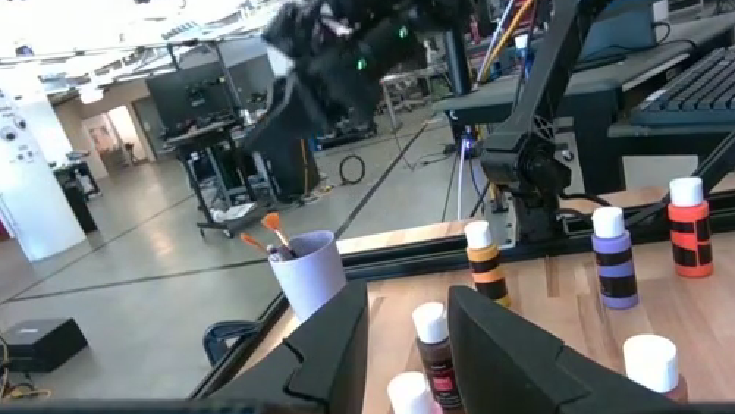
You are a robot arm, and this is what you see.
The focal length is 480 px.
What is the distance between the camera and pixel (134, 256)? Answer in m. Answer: 4.487 metres
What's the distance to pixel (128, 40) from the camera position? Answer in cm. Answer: 530.7 centimetres
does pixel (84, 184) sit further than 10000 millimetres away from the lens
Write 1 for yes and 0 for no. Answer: 0
